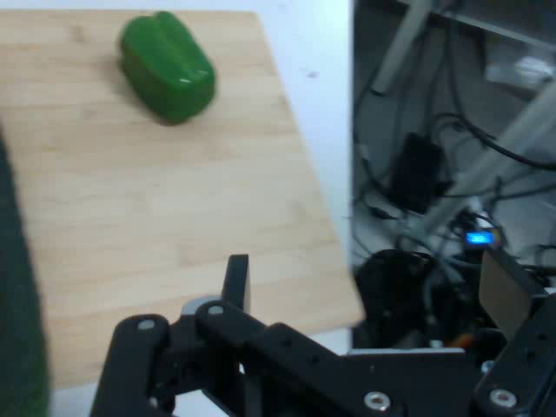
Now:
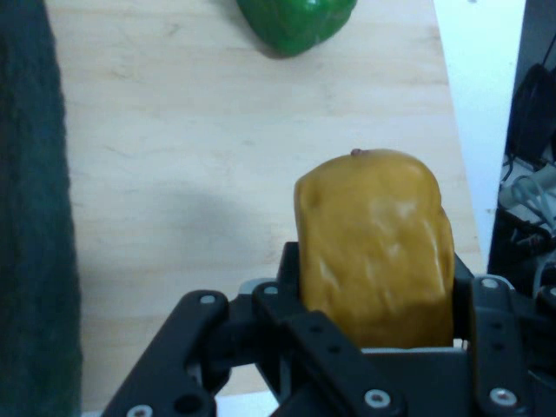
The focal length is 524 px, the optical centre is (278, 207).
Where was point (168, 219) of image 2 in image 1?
[97, 243]
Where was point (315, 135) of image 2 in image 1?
[204, 174]
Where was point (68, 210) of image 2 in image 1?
[19, 244]
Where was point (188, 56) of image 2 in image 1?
[102, 131]
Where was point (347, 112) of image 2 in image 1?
[226, 157]
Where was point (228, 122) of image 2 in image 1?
[137, 172]
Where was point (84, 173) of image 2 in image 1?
[30, 217]
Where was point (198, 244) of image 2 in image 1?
[122, 258]
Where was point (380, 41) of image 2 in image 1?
[245, 108]
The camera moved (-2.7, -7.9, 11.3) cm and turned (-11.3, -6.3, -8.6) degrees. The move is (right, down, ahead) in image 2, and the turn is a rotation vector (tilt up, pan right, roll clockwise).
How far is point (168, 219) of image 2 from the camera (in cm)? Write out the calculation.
Same point in image 1: (97, 243)
Lens distortion: small
Corrected for the turn = (97, 243) rotated by (11.3, 6.3, 8.6) degrees = (162, 117)
Parallax in y = 117 - 219 = -102 px
Pixels from centre = 117 - 207 = -90 px
Depth = (focal length * move down - pixels from centre * move ahead) / parallax = (524 * (-7.9) - (-90) * 11.3) / (-102) = (-4139.6 - (-1017)) / (-102) = -3122.6 / (-102) = 30.6 cm
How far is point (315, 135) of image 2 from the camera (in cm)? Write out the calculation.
Same point in image 1: (204, 174)
Lens distortion: small
Corrected for the turn = (204, 174) rotated by (11.3, 6.3, 8.6) degrees = (274, 62)
Parallax in y = 62 - 135 = -73 px
Pixels from centre = 62 - 207 = -145 px
Depth = (focal length * move down - pixels from centre * move ahead) / parallax = (524 * (-7.9) - (-145) * 11.3) / (-73) = (-4139.6 - (-1638.5)) / (-73) = -2501.1 / (-73) = 34.3 cm
